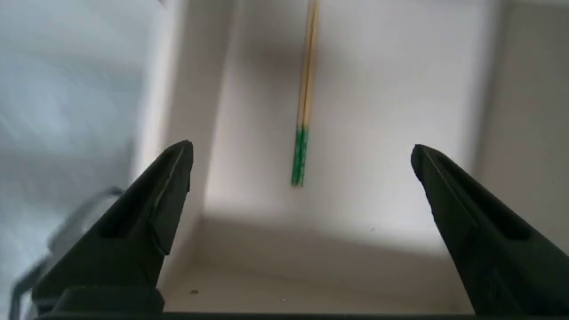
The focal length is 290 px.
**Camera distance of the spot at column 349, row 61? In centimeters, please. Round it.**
32 cm.

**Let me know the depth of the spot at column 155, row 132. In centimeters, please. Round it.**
24 cm.

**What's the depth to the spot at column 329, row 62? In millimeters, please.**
323 mm.

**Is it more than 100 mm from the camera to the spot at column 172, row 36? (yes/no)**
Yes.

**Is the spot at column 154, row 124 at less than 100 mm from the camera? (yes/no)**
No.

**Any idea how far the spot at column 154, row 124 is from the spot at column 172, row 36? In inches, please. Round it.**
3 in.

